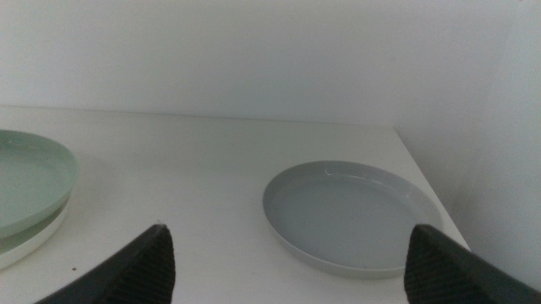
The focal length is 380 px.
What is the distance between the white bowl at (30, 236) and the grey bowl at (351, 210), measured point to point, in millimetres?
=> 316
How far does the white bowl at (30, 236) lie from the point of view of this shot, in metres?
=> 0.353
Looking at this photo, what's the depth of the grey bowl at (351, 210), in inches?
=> 16.5
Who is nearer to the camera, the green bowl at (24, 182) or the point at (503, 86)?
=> green bowl at (24, 182)
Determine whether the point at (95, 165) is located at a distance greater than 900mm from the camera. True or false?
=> false
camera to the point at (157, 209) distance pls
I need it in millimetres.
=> 405
